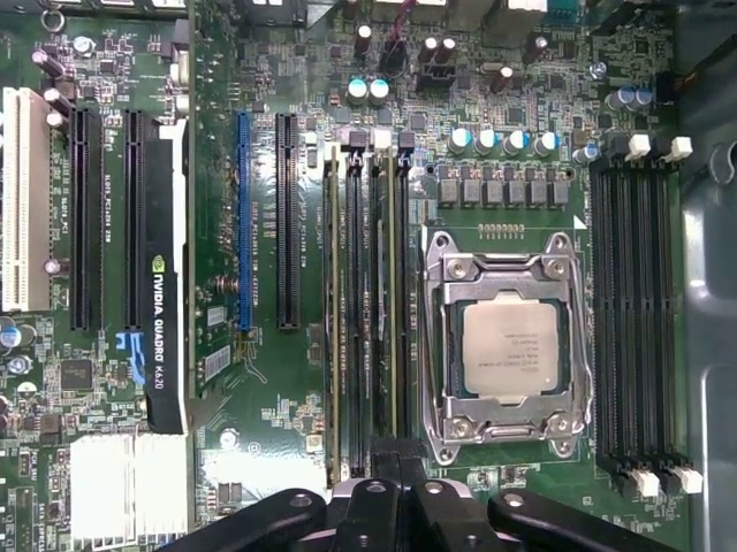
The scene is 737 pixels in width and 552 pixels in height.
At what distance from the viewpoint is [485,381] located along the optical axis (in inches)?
7.77

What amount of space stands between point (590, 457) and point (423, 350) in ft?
0.309

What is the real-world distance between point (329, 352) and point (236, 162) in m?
0.086

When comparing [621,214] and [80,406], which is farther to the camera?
[621,214]

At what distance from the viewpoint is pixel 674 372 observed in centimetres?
21.0

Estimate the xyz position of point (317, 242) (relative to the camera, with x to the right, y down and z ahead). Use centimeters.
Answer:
(-2.1, -1.8, 19.8)

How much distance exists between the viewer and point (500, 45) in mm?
206

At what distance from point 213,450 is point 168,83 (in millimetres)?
157

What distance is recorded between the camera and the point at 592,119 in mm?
213

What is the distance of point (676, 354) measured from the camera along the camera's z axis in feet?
0.701

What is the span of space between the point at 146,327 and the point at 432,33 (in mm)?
173

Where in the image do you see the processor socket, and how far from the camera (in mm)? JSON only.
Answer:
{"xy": [507, 344], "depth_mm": 198}

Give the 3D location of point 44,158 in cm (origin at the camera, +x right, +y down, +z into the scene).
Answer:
(-13.0, -5.0, 18.2)

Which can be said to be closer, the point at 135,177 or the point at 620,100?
the point at 135,177

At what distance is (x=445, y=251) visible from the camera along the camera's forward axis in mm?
203

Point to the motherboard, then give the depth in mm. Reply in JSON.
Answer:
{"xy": [288, 414], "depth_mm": 195}

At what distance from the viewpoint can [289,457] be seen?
19.4 centimetres

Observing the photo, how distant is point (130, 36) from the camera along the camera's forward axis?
0.191 metres
